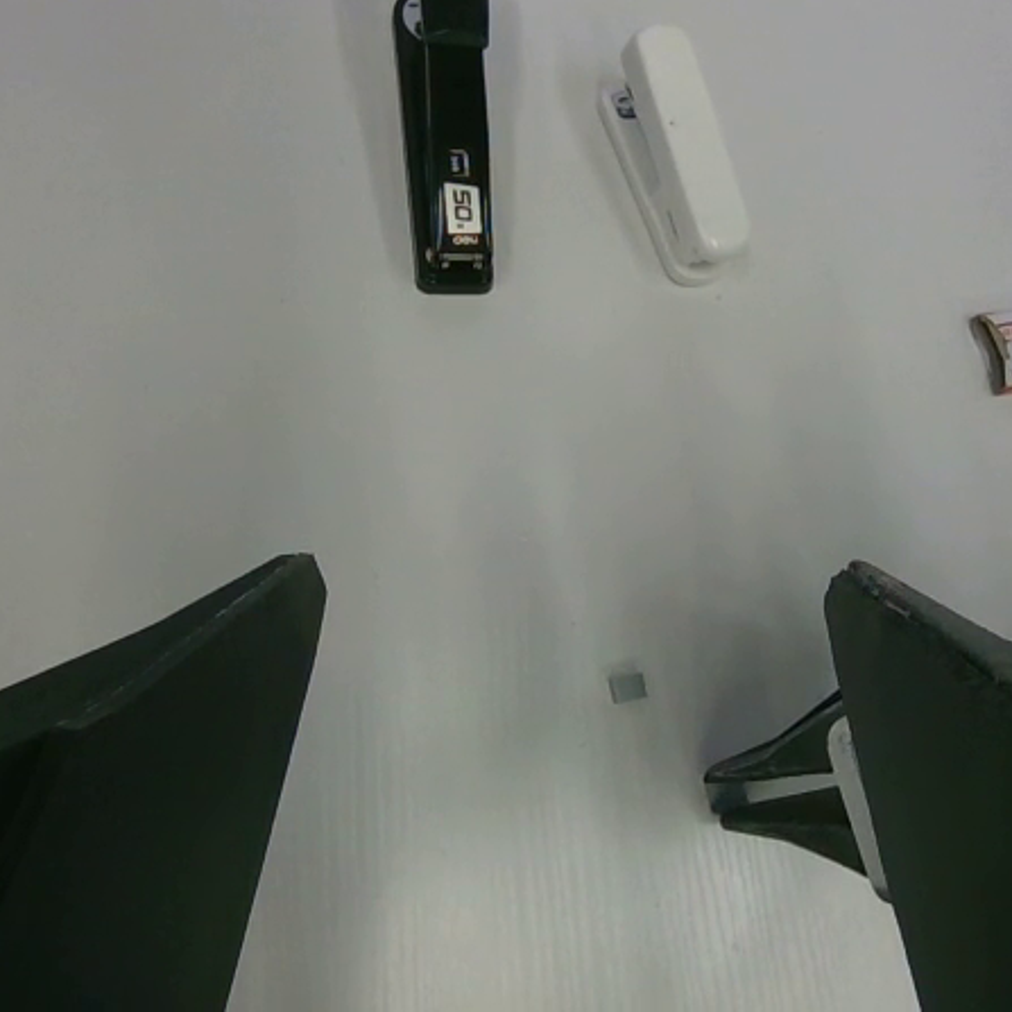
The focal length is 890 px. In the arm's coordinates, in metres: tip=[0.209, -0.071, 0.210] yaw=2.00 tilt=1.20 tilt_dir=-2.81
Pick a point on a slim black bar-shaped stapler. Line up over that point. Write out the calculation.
Slim black bar-shaped stapler: at (440, 21)
Spot straight below the gripper: (447, 679)
Error right in the image ≈ -0.022 m
Error up in the image ≈ 0.241 m
Image right, in the arm's axes = (cos(yaw), sin(yaw)) = (cos(2.00), sin(2.00)) = (-0.416, 0.909)
Image up, in the arm's axes = (-sin(yaw), cos(yaw)) = (-0.909, -0.416)
Move = error right * image right + error up * image up = -0.022 * (-0.416, 0.909) + 0.241 * (-0.909, -0.416) = (-0.210, -0.120) m
Target = tip + move = (0.209, -0.071) + (-0.210, -0.120) = (-0.001, -0.191) m
Length of the move = sqrt((-0.210)^2 + (-0.120)^2) = 0.242 m
Lined up to begin with (within 0.02 m)? 0.242 >= 0.02, so no
